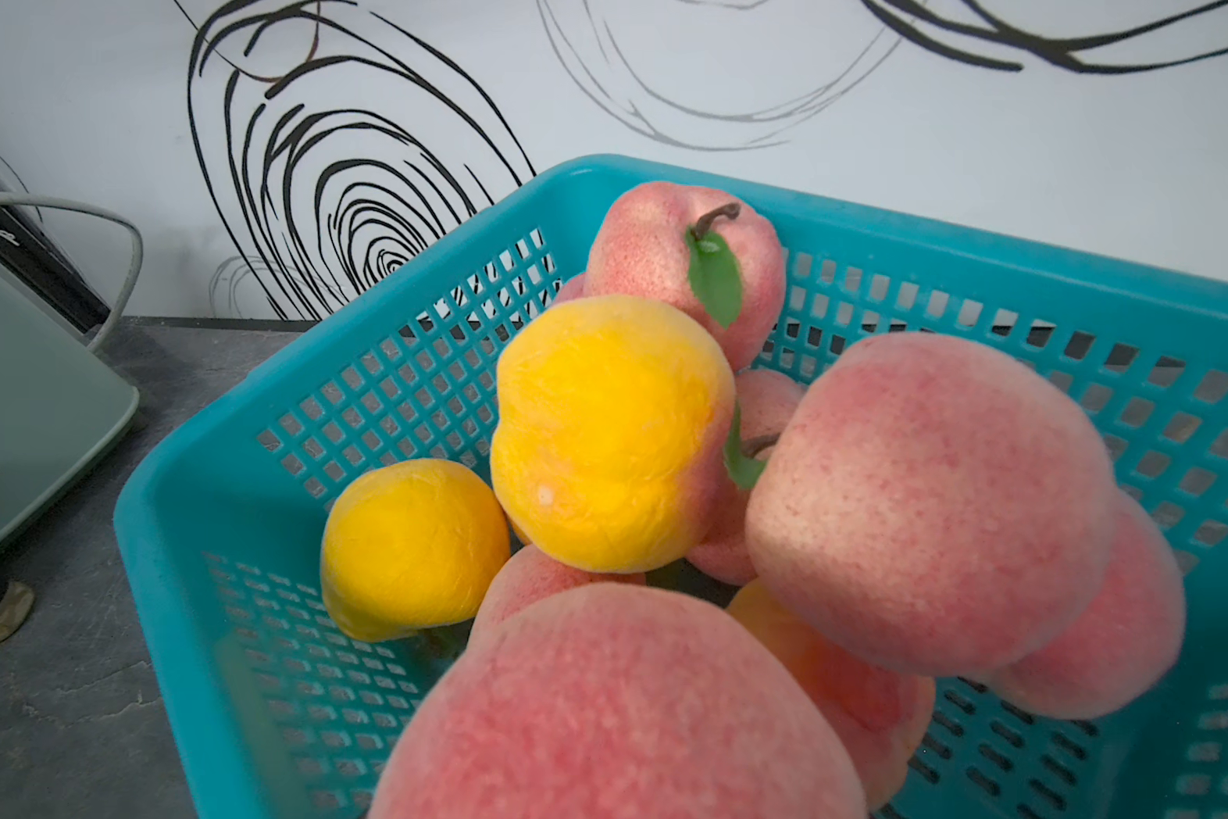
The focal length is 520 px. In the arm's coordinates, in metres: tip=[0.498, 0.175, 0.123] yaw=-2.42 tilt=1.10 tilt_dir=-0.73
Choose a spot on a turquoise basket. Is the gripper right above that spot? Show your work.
Turquoise basket: at (1184, 818)
Where the gripper would land: (616, 764)
Gap right in the image: about 0.140 m
Gap up in the image: about -0.002 m
Image right, in the arm's axes = (cos(yaw), sin(yaw)) = (cos(-2.42), sin(-2.42)) = (-0.751, -0.661)
Image up, in the arm's axes = (-sin(yaw), cos(yaw)) = (0.661, -0.751)
Move = gap right * image right + gap up * image up = 0.140 * (-0.751, -0.661) + (-0.002) * (0.661, -0.751) = (-0.106, -0.091) m
Target = tip + move = (0.498, 0.175) + (-0.106, -0.091) = (0.392, 0.084) m
Length of the move = sqrt((-0.106)^2 + (-0.091)^2) = 0.140 m
Lined up (within 0.02 m)? 0.140 >= 0.02, so no
